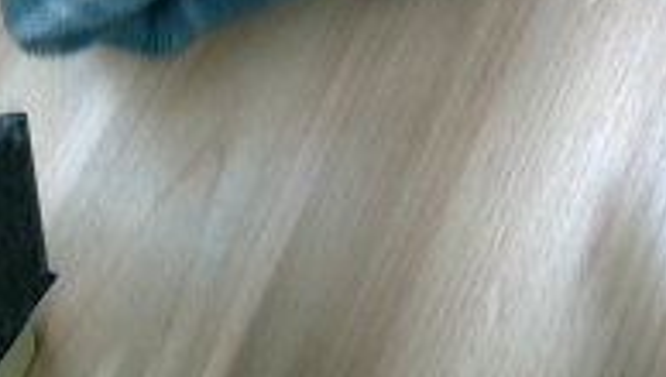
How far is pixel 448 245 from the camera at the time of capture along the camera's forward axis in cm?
12.8

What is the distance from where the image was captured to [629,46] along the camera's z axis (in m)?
0.129

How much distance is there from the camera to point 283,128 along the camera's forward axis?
0.136 metres

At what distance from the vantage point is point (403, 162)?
13.2 centimetres

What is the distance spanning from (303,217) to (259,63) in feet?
0.100

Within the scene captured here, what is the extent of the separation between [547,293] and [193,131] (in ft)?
0.225

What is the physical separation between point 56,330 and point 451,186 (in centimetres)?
7.6

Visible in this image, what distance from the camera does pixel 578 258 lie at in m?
0.125

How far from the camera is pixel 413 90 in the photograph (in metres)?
0.134

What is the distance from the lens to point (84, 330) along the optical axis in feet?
0.444

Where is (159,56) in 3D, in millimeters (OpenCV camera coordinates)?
(-34, -26, 142)

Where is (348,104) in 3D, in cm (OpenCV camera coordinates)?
(0.3, -1.5, 13.5)

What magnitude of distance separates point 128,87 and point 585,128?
0.084 m

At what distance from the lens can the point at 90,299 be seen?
0.447 feet

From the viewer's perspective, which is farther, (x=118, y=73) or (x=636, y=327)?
(x=118, y=73)

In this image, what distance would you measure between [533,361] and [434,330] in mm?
17

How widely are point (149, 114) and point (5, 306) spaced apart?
0.205 ft

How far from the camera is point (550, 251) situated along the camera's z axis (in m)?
0.126

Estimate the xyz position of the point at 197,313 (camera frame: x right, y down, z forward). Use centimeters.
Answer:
(-2.4, 2.2, 13.3)
